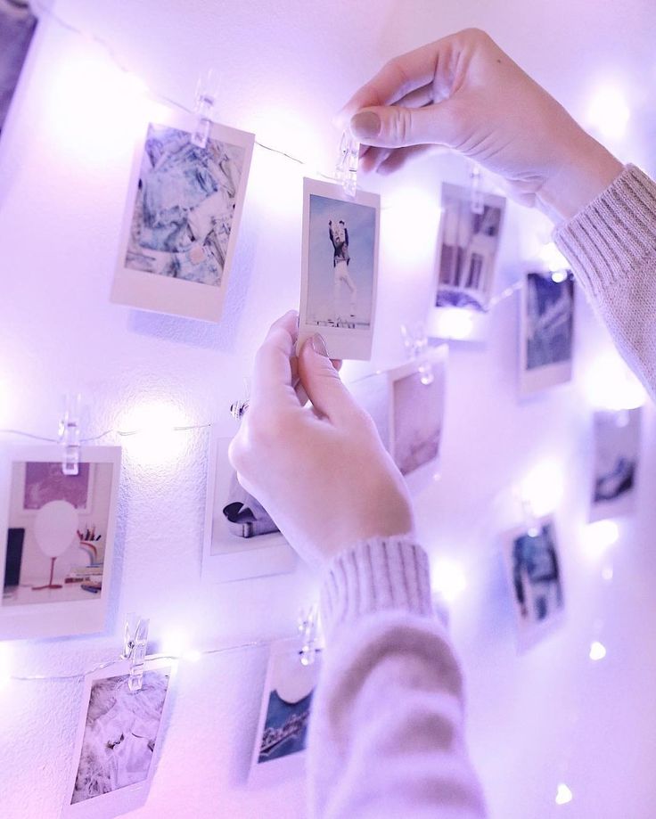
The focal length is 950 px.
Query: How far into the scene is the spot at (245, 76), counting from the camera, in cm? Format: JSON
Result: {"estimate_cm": 86}
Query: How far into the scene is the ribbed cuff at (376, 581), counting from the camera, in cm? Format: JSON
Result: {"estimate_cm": 66}
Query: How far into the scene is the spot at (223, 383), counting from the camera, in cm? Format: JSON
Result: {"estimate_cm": 88}
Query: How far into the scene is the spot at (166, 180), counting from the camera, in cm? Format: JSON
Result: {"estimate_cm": 80}
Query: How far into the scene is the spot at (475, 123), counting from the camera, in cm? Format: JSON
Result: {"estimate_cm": 84}
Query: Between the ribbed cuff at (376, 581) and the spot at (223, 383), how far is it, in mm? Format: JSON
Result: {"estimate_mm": 294}
